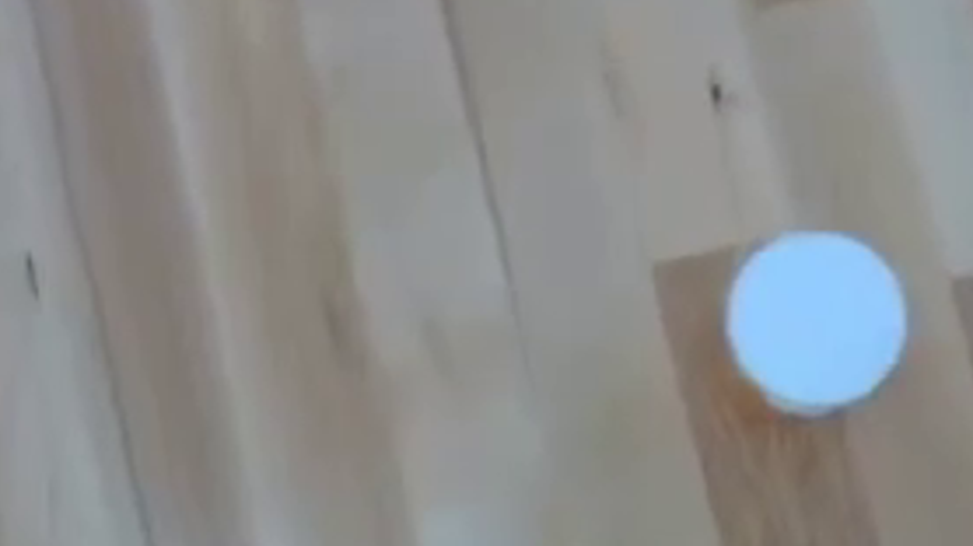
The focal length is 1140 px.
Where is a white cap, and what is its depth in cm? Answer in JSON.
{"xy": [813, 306], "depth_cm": 28.5}
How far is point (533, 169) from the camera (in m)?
0.354
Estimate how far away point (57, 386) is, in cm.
33.6
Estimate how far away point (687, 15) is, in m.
0.363
